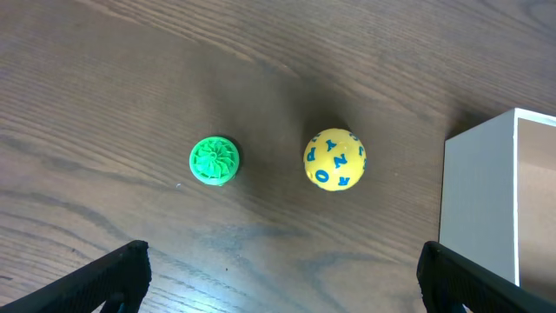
<question>Would moving the gripper leftward in the image take it from the green rosette toy toward the yellow ball?</question>
<answer>No.</answer>
<question>If the gripper and the yellow ball were listed in the camera's left-to-right order, would the yellow ball come first?</question>
<answer>No.</answer>
<question>Would a sideways shift to the camera's left take the gripper away from or toward the green rosette toy?</question>
<answer>Toward.</answer>
